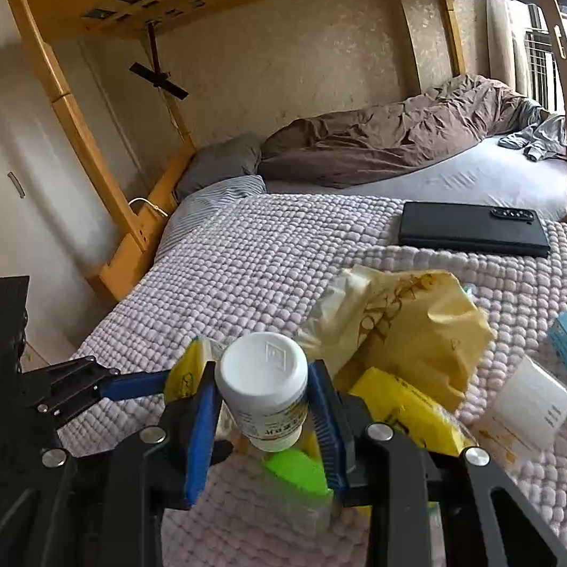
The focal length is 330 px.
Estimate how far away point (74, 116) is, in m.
0.807
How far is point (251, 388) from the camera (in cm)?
10.2
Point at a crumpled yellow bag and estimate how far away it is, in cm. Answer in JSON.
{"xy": [411, 331], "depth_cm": 14.9}
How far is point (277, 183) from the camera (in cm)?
146.6
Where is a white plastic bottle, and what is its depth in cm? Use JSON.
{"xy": [262, 389], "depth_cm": 10.2}
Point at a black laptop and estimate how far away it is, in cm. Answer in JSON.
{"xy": [471, 236], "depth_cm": 26.0}
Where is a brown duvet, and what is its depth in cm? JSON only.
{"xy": [390, 132], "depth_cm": 145.6}
